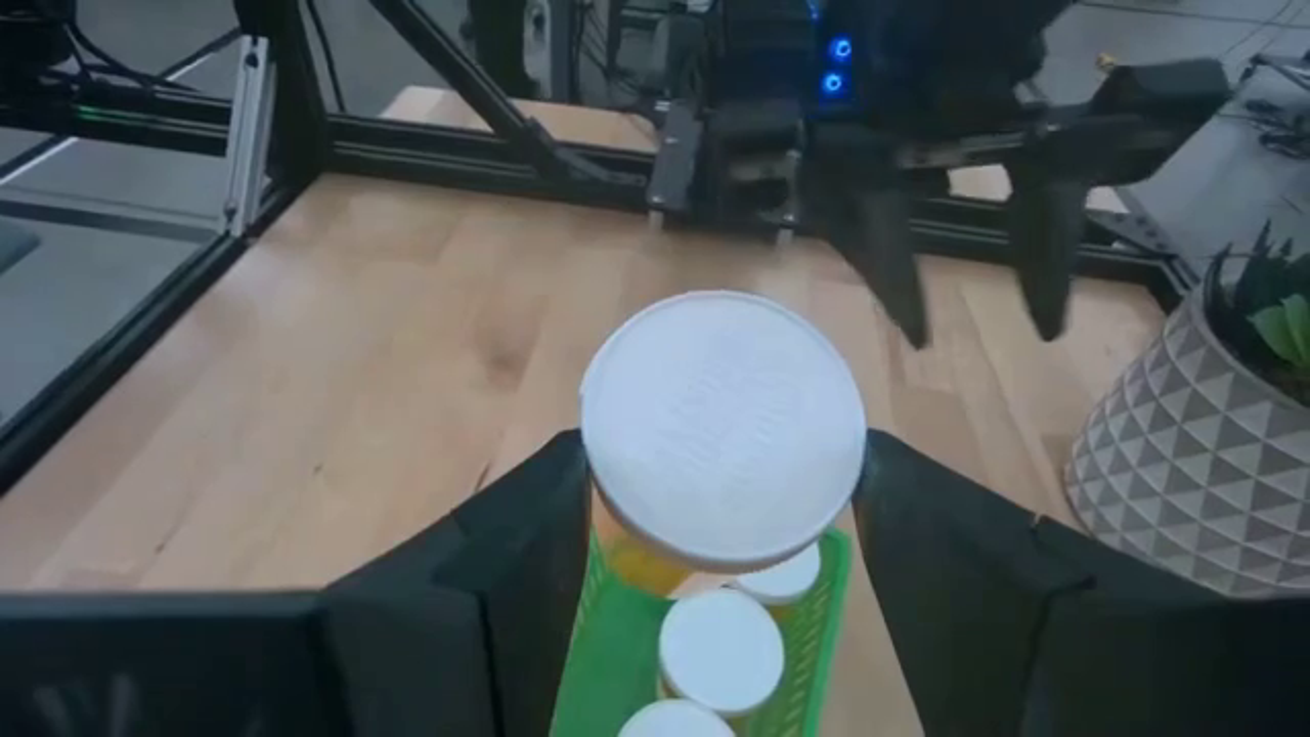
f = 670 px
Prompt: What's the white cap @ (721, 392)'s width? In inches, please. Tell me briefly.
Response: 1.7in

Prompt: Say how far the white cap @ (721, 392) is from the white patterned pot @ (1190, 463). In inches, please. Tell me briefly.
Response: It's about 12.7in.

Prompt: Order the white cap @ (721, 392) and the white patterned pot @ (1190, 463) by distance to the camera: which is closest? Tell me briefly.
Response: Looks like the white cap.

